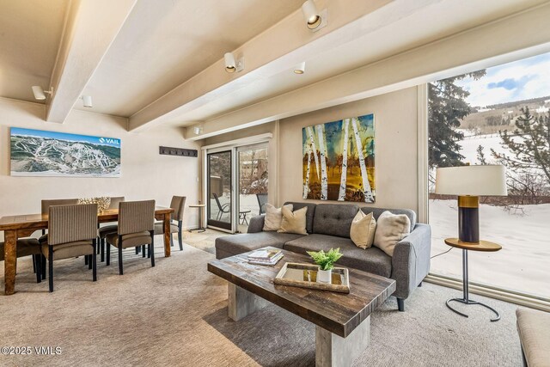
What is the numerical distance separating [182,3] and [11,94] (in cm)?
404

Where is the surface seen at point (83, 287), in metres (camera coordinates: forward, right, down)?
(2.77, -2.15, 1.17)

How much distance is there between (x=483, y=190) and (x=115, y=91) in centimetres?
469

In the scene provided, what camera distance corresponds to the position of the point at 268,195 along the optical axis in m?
4.77

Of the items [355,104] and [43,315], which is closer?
[43,315]

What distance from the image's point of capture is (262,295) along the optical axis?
1.68 m

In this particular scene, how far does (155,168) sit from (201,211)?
154cm

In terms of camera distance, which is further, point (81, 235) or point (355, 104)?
point (355, 104)

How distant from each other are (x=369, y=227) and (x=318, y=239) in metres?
0.65

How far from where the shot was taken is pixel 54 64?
115 inches

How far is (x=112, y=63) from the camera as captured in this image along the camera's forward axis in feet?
9.25

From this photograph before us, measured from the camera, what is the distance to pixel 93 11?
1.69m

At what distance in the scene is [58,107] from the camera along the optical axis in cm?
355

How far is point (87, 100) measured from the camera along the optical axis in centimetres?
358

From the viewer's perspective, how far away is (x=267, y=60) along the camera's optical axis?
2.26 metres

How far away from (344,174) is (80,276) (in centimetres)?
371

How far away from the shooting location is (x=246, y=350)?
68.4 inches

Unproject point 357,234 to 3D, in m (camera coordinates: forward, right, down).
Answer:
(2.79, 0.93, 0.57)

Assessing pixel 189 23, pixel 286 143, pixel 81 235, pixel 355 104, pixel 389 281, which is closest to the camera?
pixel 389 281

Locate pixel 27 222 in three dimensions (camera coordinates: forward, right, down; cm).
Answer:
(271, -273, 43)

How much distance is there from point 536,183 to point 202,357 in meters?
3.30

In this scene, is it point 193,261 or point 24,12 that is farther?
point 193,261

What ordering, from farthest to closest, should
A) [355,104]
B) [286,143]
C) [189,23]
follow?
[286,143] → [355,104] → [189,23]
